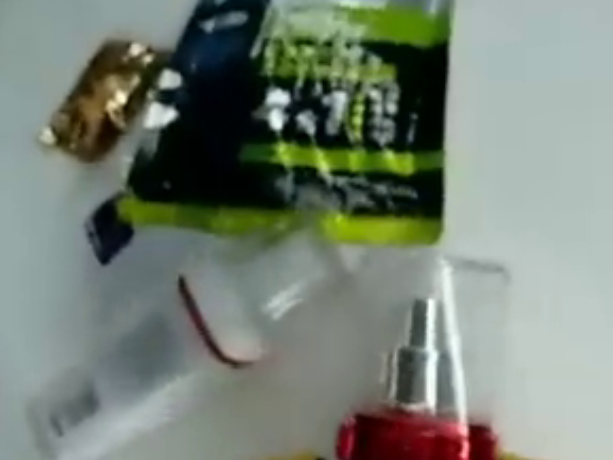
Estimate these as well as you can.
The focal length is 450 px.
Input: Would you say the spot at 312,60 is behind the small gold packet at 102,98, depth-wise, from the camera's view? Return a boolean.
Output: false
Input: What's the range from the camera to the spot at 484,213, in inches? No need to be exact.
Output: 5 in from the camera.
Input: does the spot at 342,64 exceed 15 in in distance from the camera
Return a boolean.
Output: false
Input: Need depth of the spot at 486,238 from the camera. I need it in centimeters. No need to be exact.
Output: It's roughly 13 cm from the lens.
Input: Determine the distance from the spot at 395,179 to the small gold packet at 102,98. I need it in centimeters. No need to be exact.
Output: Around 14 cm.
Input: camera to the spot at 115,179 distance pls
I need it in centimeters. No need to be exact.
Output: Roughly 17 cm.
